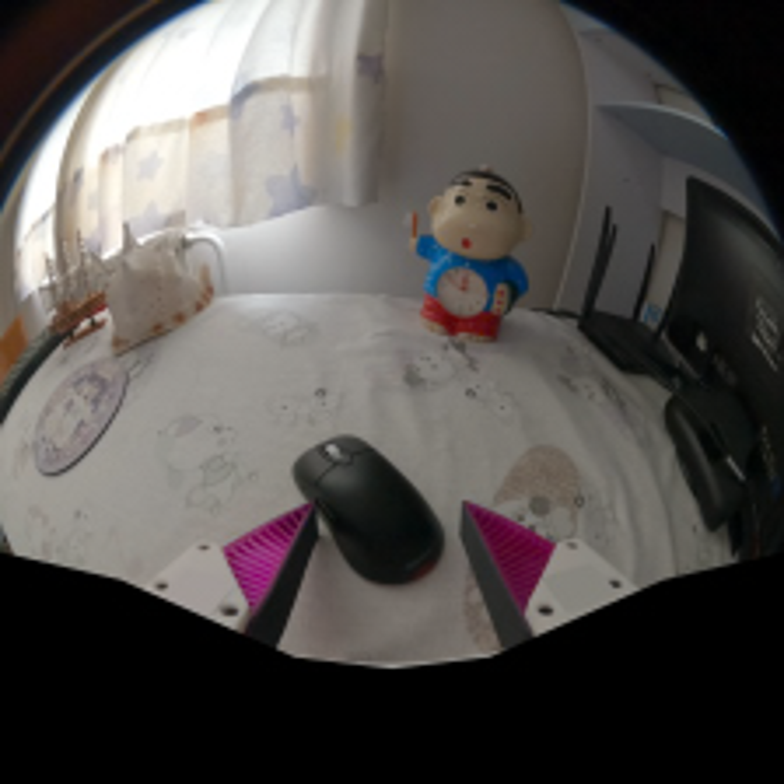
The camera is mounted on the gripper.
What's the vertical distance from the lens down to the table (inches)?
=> 8.0in
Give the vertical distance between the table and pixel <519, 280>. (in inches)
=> 3.6in
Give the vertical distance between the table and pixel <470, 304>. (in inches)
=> 2.0in
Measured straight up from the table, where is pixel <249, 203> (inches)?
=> 5.9in
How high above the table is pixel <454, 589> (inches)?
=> 0.0in
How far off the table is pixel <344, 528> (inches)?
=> 1.4in
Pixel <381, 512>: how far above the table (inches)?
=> 1.7in
